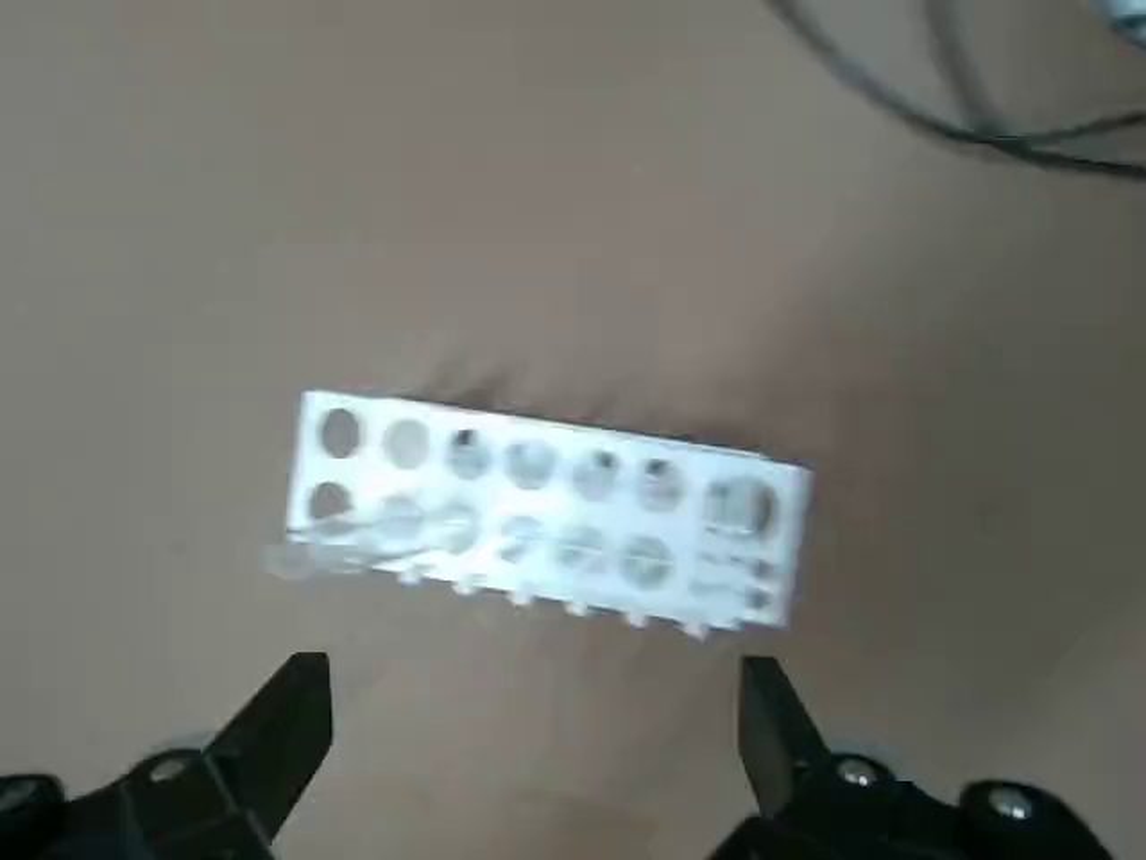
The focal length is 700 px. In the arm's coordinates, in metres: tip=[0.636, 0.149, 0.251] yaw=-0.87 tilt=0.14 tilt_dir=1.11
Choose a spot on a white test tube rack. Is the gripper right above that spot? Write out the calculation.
White test tube rack: pixel (547, 511)
Where the gripper would land: (583, 554)
Error right in the image: about -0.016 m
Error up in the image: about 0.019 m
Image right, in the arm's axes = (cos(yaw), sin(yaw)) = (cos(-0.87), sin(-0.87)) = (0.645, -0.764)
Image up, in the arm's axes = (-sin(yaw), cos(yaw)) = (0.764, 0.645)
Move = error right * image right + error up * image up = -0.016 * (0.645, -0.764) + 0.019 * (0.764, 0.645) = (0.004, 0.024) m
Target = tip + move = (0.636, 0.149) + (0.004, 0.024) = (0.640, 0.173) m
Distance to move = sqrt(0.004^2 + 0.024^2) = 0.024 m
Lined up (within 0.02 m)? 0.024 >= 0.02, so no
